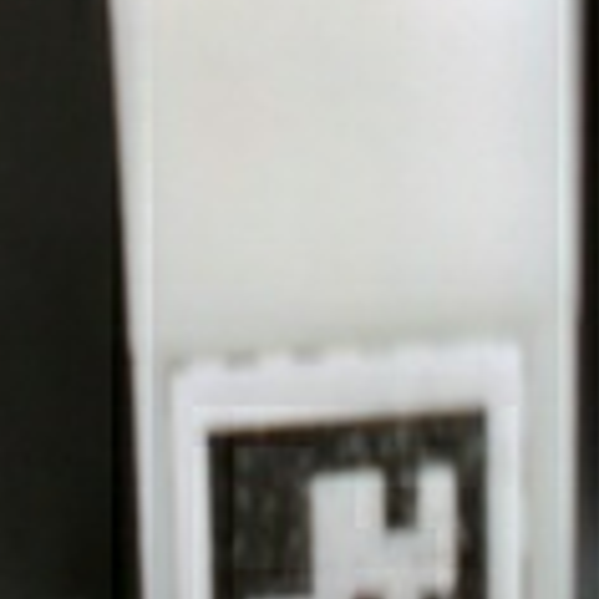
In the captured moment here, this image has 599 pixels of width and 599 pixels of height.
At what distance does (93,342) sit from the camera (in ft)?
0.27

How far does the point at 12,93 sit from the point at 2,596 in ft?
0.10

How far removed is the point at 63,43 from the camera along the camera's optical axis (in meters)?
0.08

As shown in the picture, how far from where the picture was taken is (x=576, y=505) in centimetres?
9.6

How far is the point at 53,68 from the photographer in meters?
0.08

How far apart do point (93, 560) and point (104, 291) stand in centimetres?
1.6

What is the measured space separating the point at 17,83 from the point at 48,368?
0.054 ft

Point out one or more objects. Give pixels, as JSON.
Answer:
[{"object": "white chunky leg", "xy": [327, 134]}, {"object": "black-and-white tag", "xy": [347, 591]}]

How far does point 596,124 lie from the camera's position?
91 mm

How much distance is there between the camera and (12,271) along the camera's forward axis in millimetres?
80

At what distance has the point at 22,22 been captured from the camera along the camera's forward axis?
0.253 feet

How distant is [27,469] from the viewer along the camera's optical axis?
8.2 cm

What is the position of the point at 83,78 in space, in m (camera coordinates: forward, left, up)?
(0.079, 0.022, 0.012)

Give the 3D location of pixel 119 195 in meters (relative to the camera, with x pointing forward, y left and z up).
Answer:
(0.081, 0.018, 0.006)
